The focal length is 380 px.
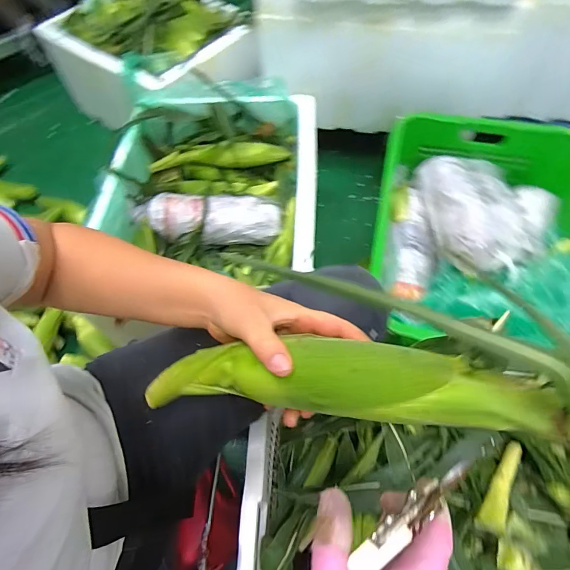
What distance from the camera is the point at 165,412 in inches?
17.98

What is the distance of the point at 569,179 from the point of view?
910 mm

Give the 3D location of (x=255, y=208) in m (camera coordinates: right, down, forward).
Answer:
(-0.071, -0.182, 0.900)

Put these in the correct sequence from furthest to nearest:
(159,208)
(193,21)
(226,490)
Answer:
(193,21)
(159,208)
(226,490)

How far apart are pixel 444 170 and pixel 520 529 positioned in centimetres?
68.3

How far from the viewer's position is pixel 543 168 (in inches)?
36.58

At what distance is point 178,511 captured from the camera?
1.464ft

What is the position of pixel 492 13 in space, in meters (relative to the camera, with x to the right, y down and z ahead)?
(0.451, -0.591, 0.823)

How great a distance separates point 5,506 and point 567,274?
802 millimetres

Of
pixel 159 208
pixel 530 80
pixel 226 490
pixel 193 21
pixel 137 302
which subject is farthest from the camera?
pixel 193 21

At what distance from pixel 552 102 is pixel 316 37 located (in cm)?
68.3

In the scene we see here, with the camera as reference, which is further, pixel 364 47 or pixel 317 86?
pixel 317 86

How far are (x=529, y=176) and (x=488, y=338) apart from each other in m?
0.98

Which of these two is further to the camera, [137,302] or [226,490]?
[226,490]

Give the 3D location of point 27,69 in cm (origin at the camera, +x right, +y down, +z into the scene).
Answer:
(-108.7, -90.8, 159.6)

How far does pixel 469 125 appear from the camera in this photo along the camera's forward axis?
0.91 metres

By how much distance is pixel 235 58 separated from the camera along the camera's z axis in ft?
3.58

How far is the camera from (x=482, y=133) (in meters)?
0.94

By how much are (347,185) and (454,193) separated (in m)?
0.50

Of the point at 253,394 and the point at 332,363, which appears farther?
the point at 253,394

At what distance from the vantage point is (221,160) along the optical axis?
1.00 meters

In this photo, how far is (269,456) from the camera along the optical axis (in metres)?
0.55

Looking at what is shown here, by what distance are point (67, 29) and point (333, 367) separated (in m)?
1.50
